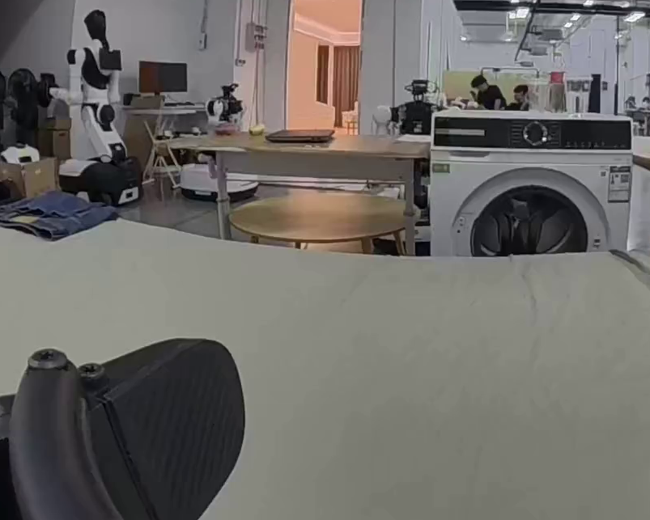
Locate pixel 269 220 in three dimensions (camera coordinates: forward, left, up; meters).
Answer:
(1.793, 0.214, 0.142)

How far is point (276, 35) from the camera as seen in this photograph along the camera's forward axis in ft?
20.49

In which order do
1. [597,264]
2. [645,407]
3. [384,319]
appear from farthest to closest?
1. [597,264]
2. [384,319]
3. [645,407]

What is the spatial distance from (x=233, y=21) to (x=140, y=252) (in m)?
5.66

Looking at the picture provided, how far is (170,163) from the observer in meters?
4.63

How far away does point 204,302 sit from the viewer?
0.74m

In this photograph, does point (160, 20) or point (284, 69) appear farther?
point (284, 69)

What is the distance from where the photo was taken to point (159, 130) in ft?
15.23

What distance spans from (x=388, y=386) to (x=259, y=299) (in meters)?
0.31

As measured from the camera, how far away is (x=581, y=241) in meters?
1.19

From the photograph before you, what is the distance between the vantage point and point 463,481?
0.36 m

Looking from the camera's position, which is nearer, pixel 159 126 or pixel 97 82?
pixel 97 82

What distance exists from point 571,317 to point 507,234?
2.410 ft

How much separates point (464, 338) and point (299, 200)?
1.55 m

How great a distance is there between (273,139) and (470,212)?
72.7 centimetres

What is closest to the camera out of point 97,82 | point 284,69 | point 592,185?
point 592,185

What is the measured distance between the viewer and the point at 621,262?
2.478ft

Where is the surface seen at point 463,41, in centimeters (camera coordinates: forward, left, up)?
(707.1, -228.0, 376.4)

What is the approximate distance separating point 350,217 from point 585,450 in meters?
1.48

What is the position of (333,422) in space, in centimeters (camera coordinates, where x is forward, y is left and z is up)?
(46.0, 0.1, -16.2)

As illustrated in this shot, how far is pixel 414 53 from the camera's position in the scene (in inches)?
224.08

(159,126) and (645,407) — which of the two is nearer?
(645,407)

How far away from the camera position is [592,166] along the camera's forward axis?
3.571ft
